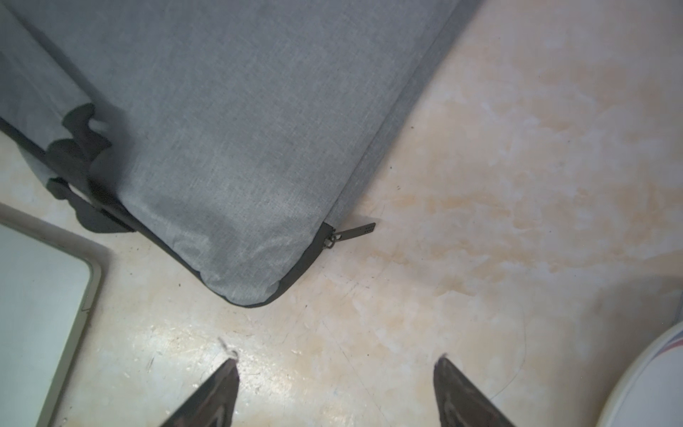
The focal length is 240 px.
how should u move the fingers to reach the bag at x=239, y=128 (side, height, depth)
[A] 6.4 cm to the left, 6.9 cm up and 9.9 cm forward
[B] 6.4 cm to the right, 6.9 cm up and 9.9 cm forward
[C] 6.4 cm to the right, 6.9 cm down and 9.9 cm forward
[D] 6.4 cm to the left, 6.9 cm down and 9.9 cm forward
Answer:
[A]
